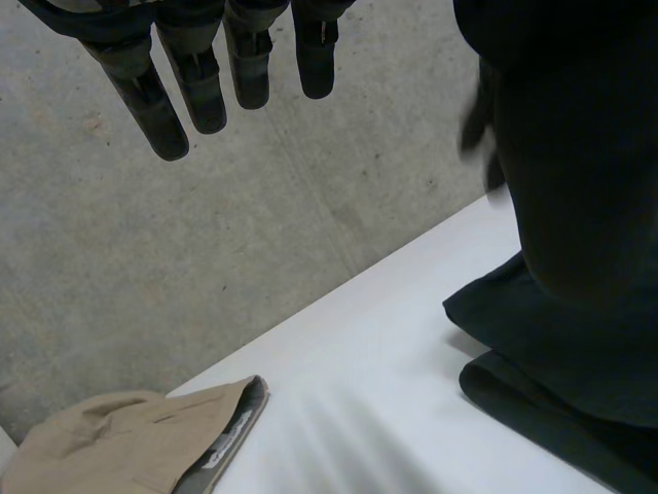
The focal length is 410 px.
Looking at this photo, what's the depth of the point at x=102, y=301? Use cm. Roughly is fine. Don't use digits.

sixty centimetres

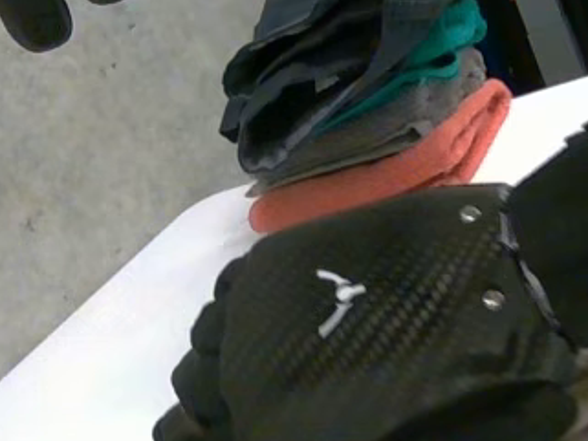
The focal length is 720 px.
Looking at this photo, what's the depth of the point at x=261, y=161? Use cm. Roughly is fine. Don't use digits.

fifty-five centimetres

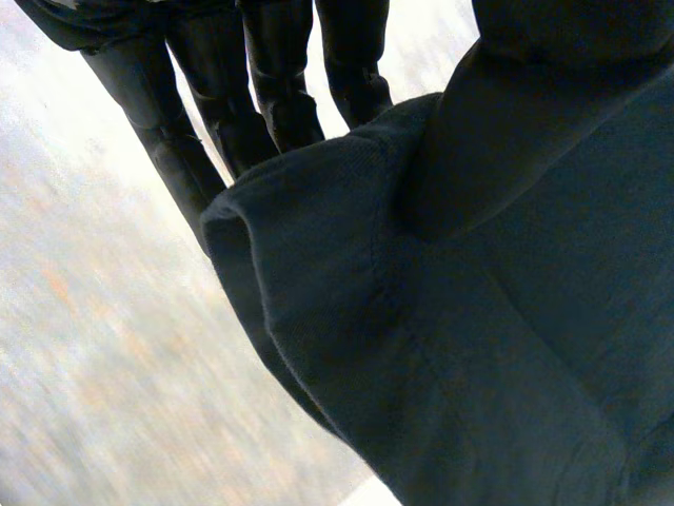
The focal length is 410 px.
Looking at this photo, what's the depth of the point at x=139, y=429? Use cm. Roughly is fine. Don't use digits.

sixty-six centimetres

